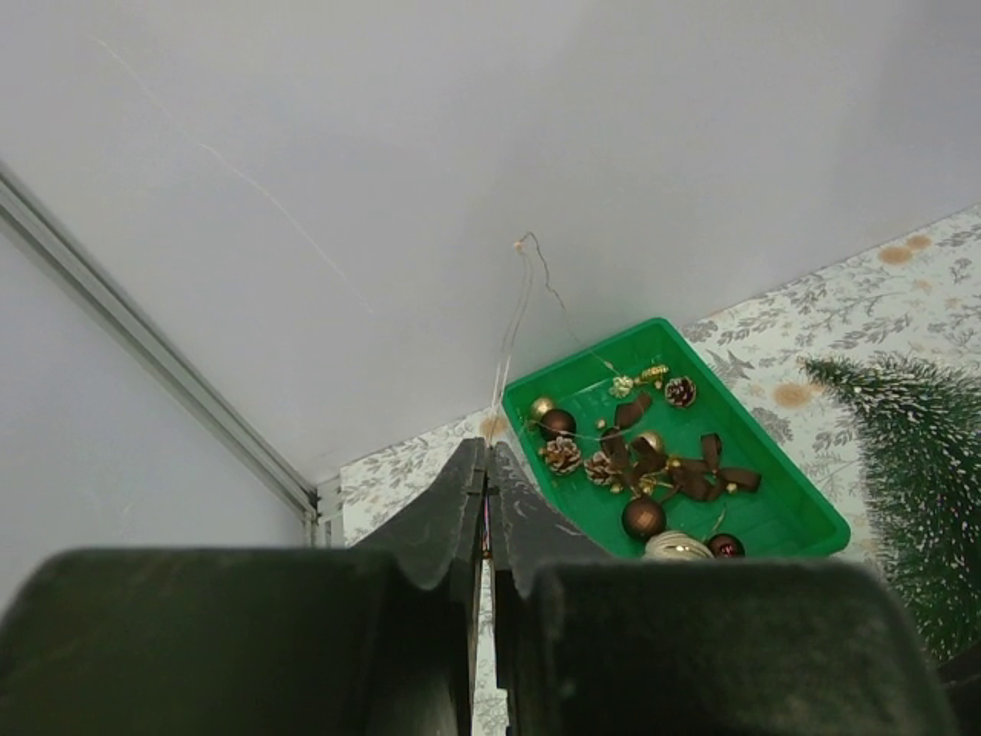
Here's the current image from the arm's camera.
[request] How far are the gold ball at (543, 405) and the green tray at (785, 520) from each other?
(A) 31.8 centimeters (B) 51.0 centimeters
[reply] A
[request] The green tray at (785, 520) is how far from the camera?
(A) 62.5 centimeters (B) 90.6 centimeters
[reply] A
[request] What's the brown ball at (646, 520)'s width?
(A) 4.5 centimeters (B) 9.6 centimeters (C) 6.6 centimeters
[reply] A
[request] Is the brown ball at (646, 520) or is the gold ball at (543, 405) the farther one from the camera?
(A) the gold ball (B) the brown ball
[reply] A
